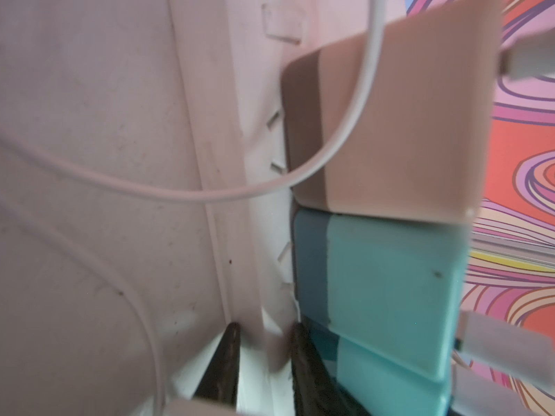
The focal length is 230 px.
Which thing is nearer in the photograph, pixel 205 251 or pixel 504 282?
pixel 205 251

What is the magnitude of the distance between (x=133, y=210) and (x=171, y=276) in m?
0.03

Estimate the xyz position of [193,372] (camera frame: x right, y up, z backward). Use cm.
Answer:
(-3.3, -6.0, -8.9)

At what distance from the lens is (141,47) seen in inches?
2.36

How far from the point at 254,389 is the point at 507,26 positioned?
361 millimetres

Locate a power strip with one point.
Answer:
(253, 216)

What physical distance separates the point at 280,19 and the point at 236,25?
0.01 metres

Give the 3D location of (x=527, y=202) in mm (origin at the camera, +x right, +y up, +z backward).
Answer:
(443, 9, -442)

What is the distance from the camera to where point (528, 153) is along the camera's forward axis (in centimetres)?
35.5

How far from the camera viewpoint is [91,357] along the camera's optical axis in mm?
61

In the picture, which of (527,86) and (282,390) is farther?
(527,86)

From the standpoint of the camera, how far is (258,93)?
0.225 feet

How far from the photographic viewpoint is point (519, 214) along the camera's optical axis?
0.48 metres

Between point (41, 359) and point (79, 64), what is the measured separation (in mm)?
66

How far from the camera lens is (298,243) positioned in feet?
0.28

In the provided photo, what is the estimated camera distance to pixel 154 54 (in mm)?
63

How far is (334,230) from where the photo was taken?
0.08 m

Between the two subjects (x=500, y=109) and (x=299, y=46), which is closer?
(x=299, y=46)
